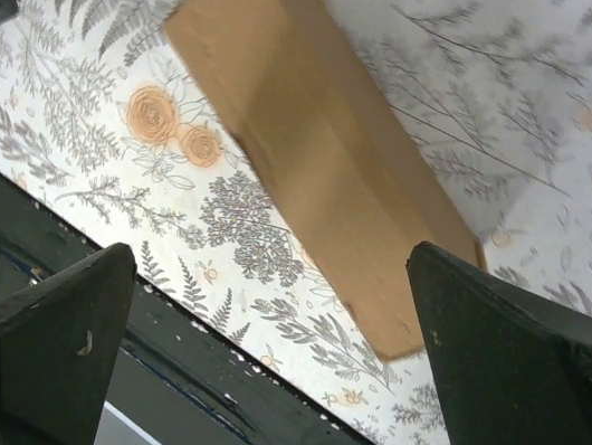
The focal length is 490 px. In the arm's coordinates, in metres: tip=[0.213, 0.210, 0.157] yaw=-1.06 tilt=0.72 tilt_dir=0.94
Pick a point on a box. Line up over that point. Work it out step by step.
Box: pixel (257, 37)
Spot straight below the gripper: (321, 203)
Offset right in the picture ≈ -0.028 m
Offset up in the picture ≈ 0.067 m
Picture right, in the arm's axes = (cos(yaw), sin(yaw)) = (cos(-1.06), sin(-1.06)) = (0.489, -0.872)
Picture up, in the arm's axes = (-sin(yaw), cos(yaw)) = (0.872, 0.489)
Move = offset right × picture right + offset up × picture up = -0.028 × (0.489, -0.872) + 0.067 × (0.872, 0.489) = (0.045, 0.057) m
Target = tip + move = (0.213, 0.210) + (0.045, 0.057) = (0.258, 0.267) m
Distance to move = √(0.045² + 0.057²) = 0.073 m
Lined up before the move (within 0.02 m)? 0.073 ≥ 0.02, so no
